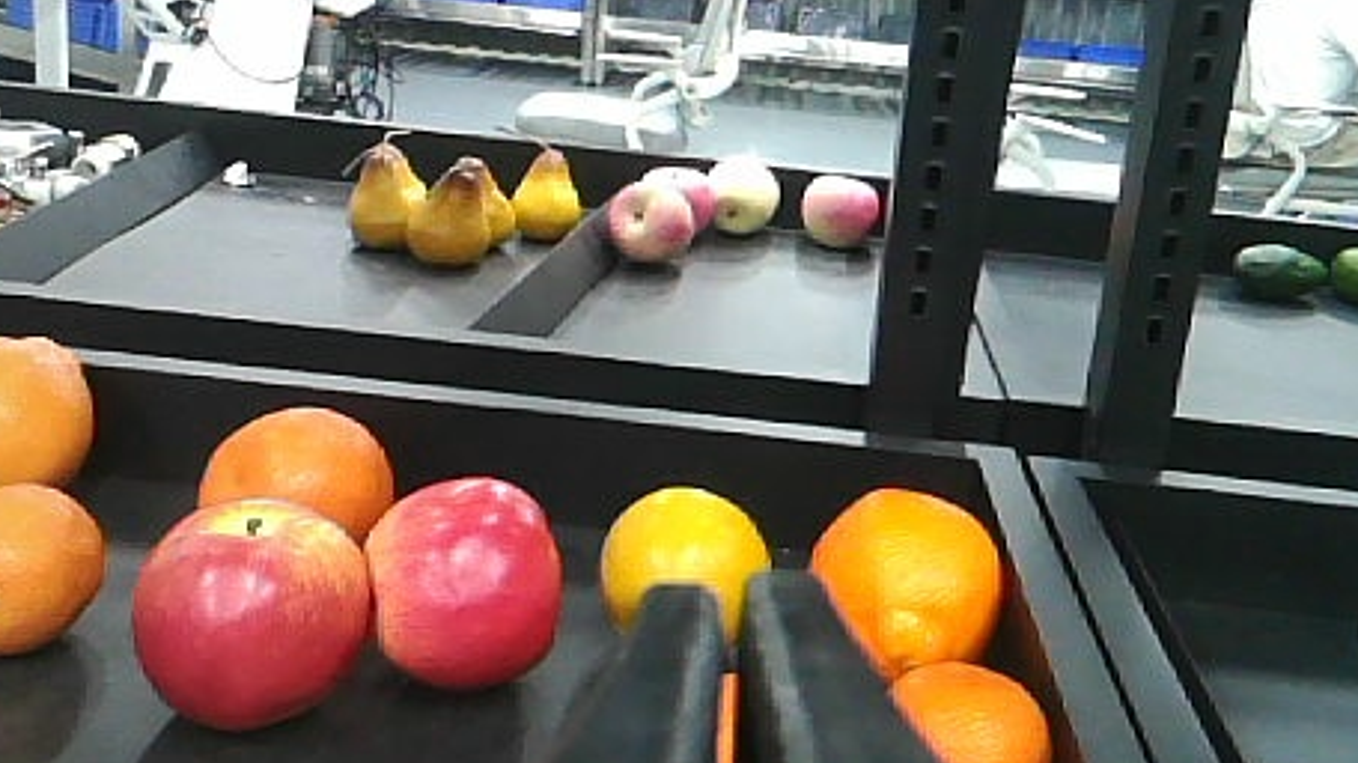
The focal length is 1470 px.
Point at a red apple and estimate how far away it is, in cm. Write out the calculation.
Pixel: (463, 558)
Edges: (454, 482), (480, 686)
Apparent size = √((480 − 454)² + (686 − 482)²) = 206 px
True size ≈ 8.9 cm
Distance = focal length × true size ÷ apparent size = 1470 × 8.9 ÷ 206 = 63.5 cm
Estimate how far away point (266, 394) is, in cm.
83.3
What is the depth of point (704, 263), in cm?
144.9
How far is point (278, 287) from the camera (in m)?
1.230
